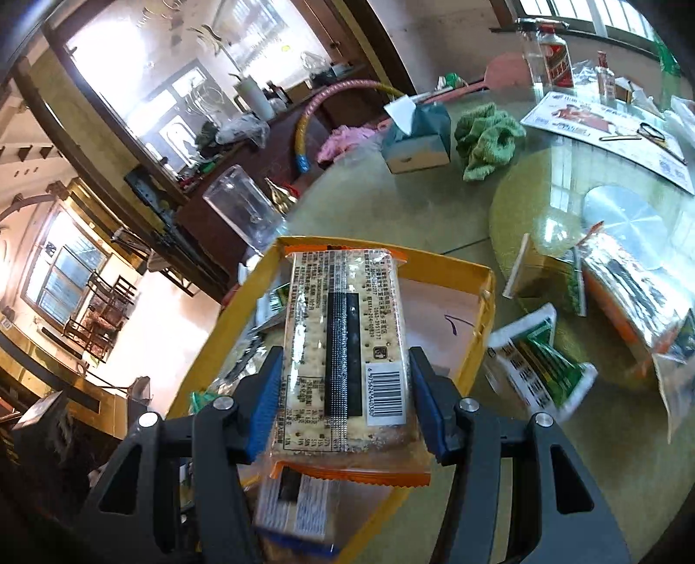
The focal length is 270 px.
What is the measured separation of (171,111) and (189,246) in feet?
11.610

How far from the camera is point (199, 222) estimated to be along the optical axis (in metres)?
1.048

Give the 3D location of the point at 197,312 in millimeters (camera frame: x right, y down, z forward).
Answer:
(-1265, 218, 2043)

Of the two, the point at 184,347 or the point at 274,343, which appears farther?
the point at 184,347

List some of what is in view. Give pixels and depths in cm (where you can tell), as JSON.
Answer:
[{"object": "glass table", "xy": [435, 217]}, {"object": "green cloth", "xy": [487, 139], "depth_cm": 25.2}, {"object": "larger orange bag", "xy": [630, 282]}, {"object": "tissue box", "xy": [417, 135], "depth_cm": 29.1}, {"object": "clear container", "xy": [243, 208]}, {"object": "leaflet", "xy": [608, 126]}]

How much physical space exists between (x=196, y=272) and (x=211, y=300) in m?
0.933

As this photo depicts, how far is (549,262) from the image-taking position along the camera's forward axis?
144 millimetres

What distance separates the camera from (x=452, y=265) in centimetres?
16.6

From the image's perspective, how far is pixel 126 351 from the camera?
2.587 metres

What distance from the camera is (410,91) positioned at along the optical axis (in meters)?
1.345

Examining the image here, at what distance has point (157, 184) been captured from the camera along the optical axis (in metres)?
0.937

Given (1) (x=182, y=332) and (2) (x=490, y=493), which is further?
(1) (x=182, y=332)

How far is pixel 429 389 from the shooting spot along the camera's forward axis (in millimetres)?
88

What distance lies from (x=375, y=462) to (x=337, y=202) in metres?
0.352

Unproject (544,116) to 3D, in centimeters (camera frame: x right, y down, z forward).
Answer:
(33.2, -28.5, 28.2)

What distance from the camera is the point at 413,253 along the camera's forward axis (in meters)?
0.184

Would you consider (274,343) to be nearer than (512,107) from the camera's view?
Yes

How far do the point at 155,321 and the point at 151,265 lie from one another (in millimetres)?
1093
